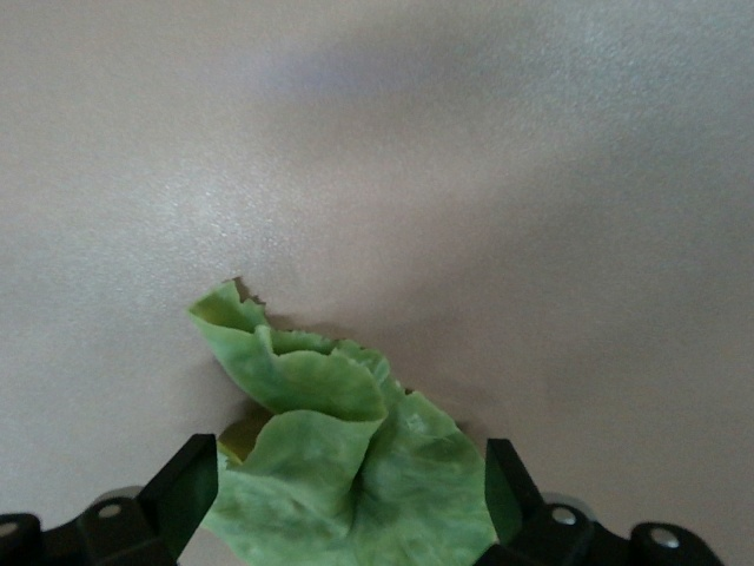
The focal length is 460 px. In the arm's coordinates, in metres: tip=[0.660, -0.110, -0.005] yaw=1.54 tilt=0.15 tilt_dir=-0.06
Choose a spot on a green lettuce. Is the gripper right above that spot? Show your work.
Green lettuce: pixel (355, 474)
Where the gripper would land: (352, 460)
Error right in the image ≈ 0.002 m
Error up in the image ≈ 0.003 m
Image right, in the arm's axes = (cos(yaw), sin(yaw)) = (cos(1.54), sin(1.54)) = (0.031, 1.000)
Image up, in the arm's axes = (-sin(yaw), cos(yaw)) = (-1.000, 0.031)
Move = error right × image right + error up × image up = 0.002 × (0.031, 1.000) + 0.003 × (-1.000, 0.031) = (-0.003, 0.002) m
Goal = tip + move = (0.660, -0.110) + (-0.003, 0.002) = (0.657, -0.108) m
Length of the move = √((-0.003)² + 0.002²) = 0.004 m
Lined up (within 0.02 m)? 0.004 < 0.02, so yes
